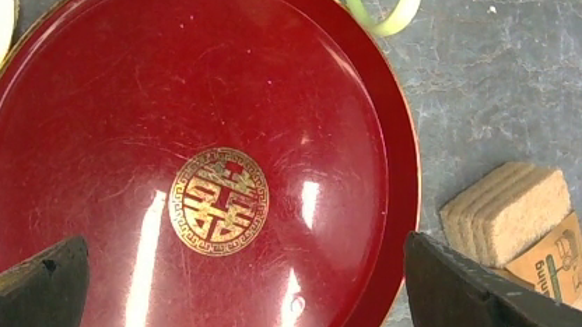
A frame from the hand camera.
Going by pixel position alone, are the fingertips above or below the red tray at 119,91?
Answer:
below
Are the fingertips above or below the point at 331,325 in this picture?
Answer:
above
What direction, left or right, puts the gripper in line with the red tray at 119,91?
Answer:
left
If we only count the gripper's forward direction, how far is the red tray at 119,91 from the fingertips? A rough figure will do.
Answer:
6 in
